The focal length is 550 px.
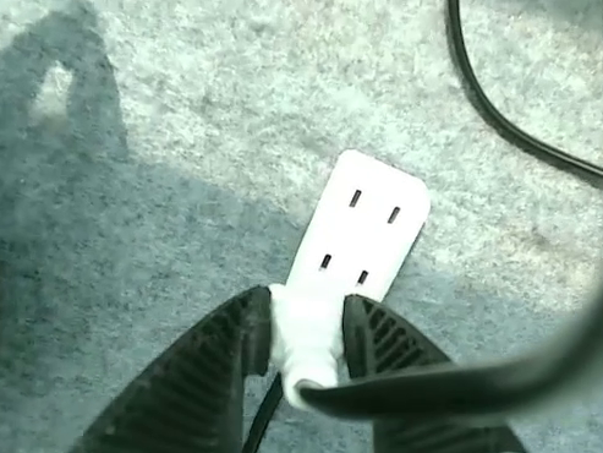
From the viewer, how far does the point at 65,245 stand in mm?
189

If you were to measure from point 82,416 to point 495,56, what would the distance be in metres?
0.186

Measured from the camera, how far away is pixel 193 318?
19.2 centimetres

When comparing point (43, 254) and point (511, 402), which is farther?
point (43, 254)

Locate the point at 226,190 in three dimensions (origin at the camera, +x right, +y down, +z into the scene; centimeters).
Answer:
(-2.4, -1.2, 17.9)

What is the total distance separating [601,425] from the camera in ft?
0.629

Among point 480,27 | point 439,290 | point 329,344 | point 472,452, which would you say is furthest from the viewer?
point 439,290

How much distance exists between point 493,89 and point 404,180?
0.128 ft

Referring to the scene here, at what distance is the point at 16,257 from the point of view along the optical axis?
0.627ft

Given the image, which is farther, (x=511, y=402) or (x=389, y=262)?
(x=389, y=262)

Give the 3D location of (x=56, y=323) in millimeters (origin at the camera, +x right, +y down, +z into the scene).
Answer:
(-83, 33, 196)

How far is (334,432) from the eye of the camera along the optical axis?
0.200 meters

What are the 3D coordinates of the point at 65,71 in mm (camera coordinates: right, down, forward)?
(-72, -48, 174)

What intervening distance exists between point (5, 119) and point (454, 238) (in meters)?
0.147

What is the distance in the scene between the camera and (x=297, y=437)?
202 millimetres

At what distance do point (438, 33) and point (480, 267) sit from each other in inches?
2.99

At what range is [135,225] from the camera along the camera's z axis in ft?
0.607

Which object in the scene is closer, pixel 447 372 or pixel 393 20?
pixel 447 372

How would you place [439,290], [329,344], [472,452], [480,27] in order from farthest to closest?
1. [439,290]
2. [480,27]
3. [329,344]
4. [472,452]

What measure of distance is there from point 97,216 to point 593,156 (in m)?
0.160

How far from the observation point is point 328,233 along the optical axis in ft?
0.590

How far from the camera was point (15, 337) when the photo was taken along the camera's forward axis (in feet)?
0.653
